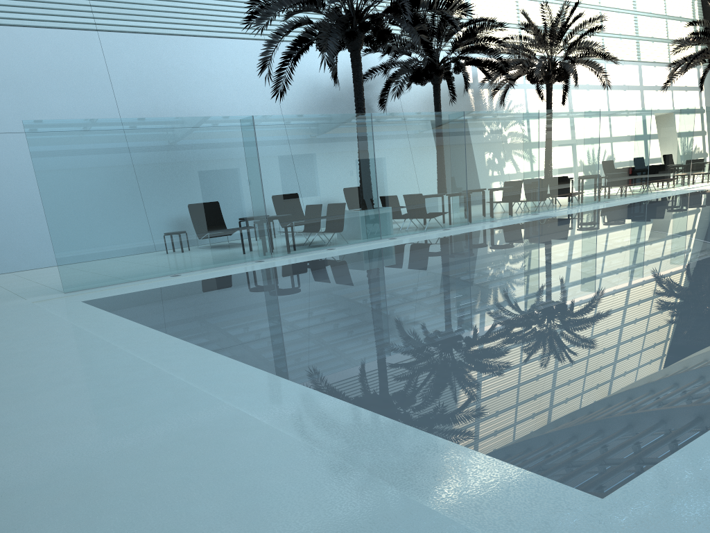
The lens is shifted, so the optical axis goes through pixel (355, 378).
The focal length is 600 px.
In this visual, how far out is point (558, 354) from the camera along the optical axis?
173 inches

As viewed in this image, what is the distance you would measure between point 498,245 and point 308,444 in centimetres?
873

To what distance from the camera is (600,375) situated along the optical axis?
3.89 metres

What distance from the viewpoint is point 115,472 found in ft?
10.0

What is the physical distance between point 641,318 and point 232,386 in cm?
346

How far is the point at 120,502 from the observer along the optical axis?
274cm

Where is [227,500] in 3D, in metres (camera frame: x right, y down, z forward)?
(-0.56, 0.54, 2.67)

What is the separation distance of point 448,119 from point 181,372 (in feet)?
38.4

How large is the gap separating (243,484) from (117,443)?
1061 mm

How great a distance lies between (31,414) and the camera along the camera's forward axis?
4.08m

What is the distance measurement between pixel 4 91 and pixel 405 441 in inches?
634

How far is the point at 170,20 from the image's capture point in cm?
1693

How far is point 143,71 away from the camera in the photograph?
16.5m

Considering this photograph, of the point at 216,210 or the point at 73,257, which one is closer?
the point at 73,257

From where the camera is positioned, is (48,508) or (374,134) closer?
(48,508)

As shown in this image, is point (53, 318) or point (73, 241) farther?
point (73, 241)

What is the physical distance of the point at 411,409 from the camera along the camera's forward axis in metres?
3.63

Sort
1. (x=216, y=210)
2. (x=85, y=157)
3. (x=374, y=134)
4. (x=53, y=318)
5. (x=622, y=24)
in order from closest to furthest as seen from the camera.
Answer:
(x=53, y=318)
(x=85, y=157)
(x=216, y=210)
(x=374, y=134)
(x=622, y=24)

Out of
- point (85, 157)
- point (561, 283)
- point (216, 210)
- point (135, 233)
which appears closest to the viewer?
point (561, 283)

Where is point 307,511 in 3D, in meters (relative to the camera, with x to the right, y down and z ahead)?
(-0.20, 0.55, 2.51)

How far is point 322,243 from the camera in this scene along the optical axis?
12.8 m

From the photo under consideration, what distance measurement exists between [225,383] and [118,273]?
7.01m

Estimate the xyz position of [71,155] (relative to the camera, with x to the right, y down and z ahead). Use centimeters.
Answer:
(-453, -357, 964)
